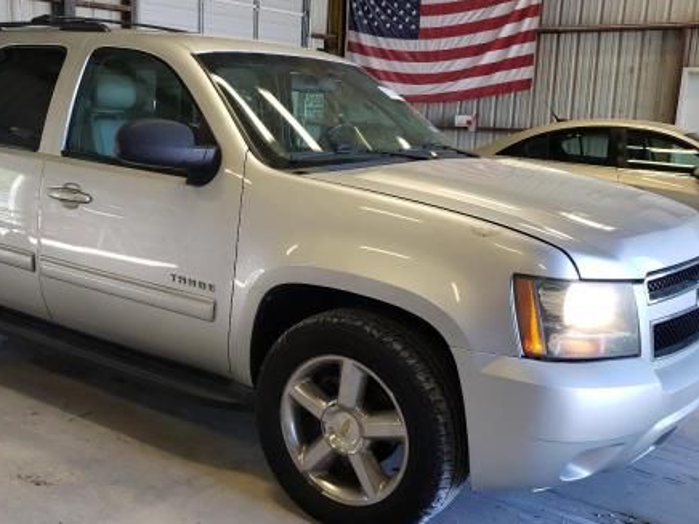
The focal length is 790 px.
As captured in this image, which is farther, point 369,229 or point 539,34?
point 539,34

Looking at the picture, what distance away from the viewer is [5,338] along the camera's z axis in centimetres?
470

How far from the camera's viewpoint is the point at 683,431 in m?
3.93

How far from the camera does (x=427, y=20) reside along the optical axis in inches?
518

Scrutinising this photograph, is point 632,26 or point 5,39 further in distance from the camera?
point 632,26

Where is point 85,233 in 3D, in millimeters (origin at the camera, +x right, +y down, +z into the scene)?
(-1108, -122, 3254)

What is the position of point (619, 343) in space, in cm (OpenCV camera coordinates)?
(80, 25, 242)

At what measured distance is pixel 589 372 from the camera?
2.35 meters

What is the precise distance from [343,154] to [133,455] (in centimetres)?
152

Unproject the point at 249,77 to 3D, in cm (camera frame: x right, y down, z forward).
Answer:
(-41, -76, 324)

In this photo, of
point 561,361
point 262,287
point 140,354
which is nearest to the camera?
point 561,361

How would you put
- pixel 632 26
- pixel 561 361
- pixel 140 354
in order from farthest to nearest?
pixel 632 26 → pixel 140 354 → pixel 561 361

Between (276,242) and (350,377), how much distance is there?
1.74 feet

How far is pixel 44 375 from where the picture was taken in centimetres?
415

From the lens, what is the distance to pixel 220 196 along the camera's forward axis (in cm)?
289

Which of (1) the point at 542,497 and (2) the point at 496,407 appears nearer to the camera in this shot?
(2) the point at 496,407

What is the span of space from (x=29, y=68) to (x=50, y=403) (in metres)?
1.62

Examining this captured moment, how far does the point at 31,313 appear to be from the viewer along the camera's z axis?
368 cm

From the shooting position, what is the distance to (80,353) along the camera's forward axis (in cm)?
343

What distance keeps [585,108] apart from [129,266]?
10552 mm

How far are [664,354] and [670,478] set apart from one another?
3.53ft

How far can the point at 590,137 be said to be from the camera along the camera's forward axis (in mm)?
8106

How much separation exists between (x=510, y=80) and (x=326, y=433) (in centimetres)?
1091
